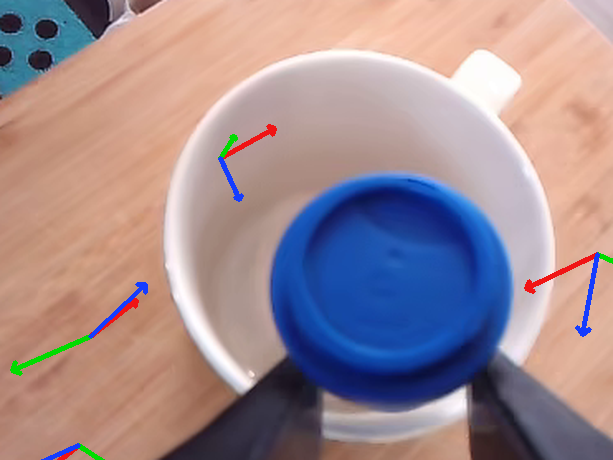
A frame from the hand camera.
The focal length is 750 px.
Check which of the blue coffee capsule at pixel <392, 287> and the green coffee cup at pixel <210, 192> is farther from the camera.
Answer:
It would be the green coffee cup.
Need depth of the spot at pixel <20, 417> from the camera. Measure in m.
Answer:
It's 0.211 m away.
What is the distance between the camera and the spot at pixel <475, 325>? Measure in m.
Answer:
0.096 m, roughly.
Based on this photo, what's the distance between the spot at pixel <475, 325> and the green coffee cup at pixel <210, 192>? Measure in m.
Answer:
Roughly 0.086 m.
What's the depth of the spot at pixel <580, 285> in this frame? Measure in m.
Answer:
Looks like 0.242 m.
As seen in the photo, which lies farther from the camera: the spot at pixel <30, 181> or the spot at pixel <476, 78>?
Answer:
the spot at pixel <30, 181>
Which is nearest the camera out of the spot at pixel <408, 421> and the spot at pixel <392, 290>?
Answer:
The spot at pixel <392, 290> sits closer.
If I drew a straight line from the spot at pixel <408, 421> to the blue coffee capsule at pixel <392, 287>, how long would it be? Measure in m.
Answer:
I get 0.054 m.
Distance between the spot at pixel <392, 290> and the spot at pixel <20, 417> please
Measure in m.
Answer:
Just about 0.147 m.
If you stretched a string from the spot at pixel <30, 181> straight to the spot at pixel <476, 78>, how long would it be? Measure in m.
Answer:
Roughly 0.134 m.
